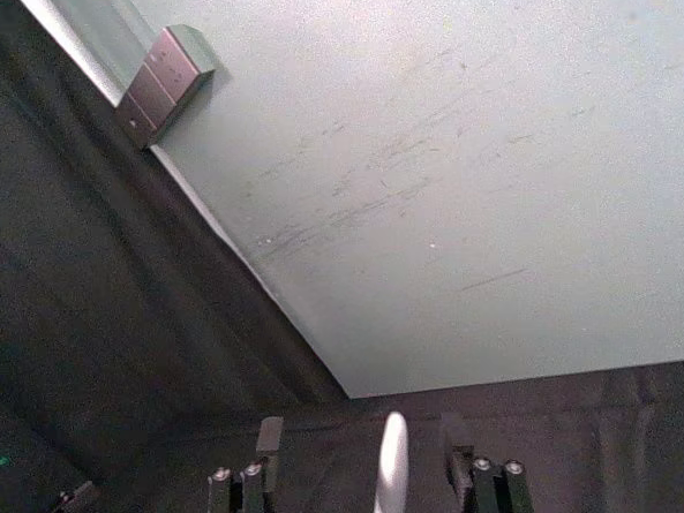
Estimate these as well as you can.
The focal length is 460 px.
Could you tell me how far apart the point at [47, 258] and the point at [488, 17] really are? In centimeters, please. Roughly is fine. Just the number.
83
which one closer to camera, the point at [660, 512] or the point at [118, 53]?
point at [660, 512]
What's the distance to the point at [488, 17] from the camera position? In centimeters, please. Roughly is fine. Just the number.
53
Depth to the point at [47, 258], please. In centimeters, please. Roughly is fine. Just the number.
84
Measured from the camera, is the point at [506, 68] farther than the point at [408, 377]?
No
